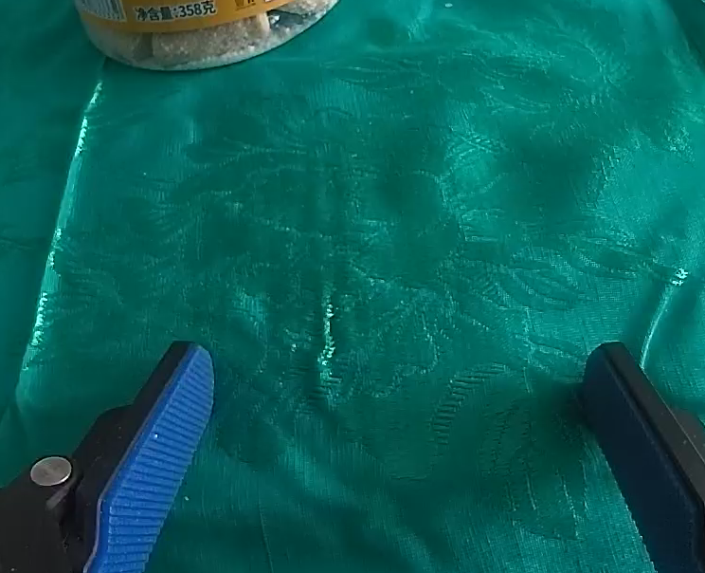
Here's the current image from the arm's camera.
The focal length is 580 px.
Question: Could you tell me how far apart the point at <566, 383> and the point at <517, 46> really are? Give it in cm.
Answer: 11.2

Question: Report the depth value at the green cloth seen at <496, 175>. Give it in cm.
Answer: 14.7

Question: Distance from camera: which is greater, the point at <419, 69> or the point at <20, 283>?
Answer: point at <419, 69>

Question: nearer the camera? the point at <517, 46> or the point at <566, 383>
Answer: point at <566, 383>

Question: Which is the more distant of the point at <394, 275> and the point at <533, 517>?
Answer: point at <394, 275>

